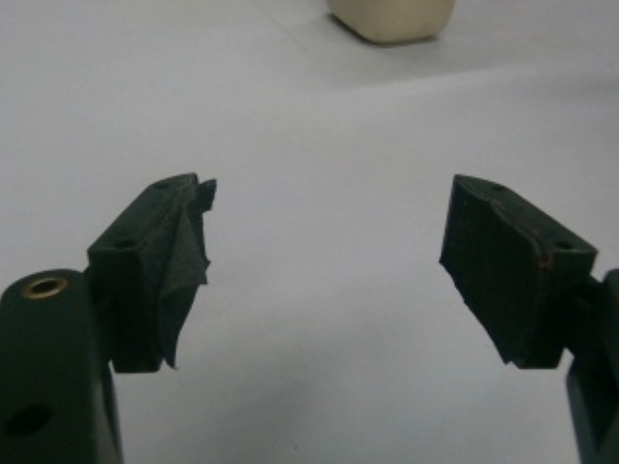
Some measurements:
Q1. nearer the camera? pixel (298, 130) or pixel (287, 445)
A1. Pixel (287, 445) sits closer.

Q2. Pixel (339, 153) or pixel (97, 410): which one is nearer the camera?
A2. Pixel (97, 410) is the nearer one.

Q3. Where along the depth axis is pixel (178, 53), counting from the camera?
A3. 10.9 inches, roughly.

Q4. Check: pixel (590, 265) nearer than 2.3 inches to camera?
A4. no

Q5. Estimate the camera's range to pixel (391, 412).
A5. Its depth is about 5.1 inches.

